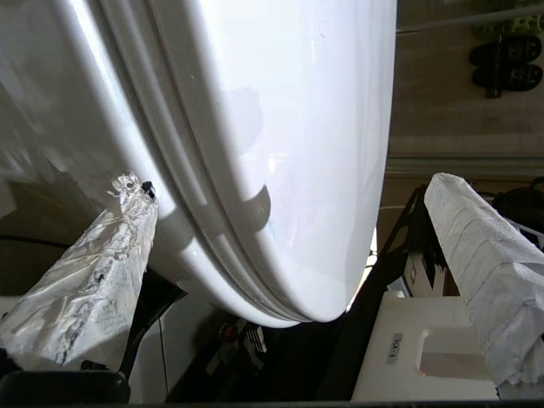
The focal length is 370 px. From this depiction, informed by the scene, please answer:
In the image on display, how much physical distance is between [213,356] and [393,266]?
0.281m

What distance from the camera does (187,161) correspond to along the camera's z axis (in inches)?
5.39

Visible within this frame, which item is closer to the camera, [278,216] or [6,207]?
[278,216]

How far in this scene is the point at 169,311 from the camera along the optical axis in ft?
1.429

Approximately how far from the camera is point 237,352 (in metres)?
0.561

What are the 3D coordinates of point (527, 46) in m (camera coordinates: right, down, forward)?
(0.946, -0.584, 1.391)

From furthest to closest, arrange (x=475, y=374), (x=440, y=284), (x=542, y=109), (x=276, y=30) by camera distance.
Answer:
(x=542, y=109), (x=440, y=284), (x=475, y=374), (x=276, y=30)

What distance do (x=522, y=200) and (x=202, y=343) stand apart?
1.700 feet

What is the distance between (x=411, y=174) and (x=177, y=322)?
101.5 cm

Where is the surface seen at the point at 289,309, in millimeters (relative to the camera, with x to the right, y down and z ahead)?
(10, 66, 231)

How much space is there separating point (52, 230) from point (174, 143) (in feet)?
1.692

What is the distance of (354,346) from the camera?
386mm

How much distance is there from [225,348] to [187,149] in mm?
473

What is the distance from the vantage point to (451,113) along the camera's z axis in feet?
5.116

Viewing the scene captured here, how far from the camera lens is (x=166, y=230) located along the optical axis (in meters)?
0.156

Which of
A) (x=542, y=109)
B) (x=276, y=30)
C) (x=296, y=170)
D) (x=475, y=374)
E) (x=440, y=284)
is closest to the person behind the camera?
(x=276, y=30)

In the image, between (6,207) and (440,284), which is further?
(440,284)

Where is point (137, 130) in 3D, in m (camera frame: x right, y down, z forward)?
(-0.047, -0.026, 0.127)

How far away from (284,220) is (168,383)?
359 millimetres

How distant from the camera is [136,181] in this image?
132mm

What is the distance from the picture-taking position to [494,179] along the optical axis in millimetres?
1106

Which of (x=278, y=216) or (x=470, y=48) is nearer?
(x=278, y=216)

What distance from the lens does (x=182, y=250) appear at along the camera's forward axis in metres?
0.166
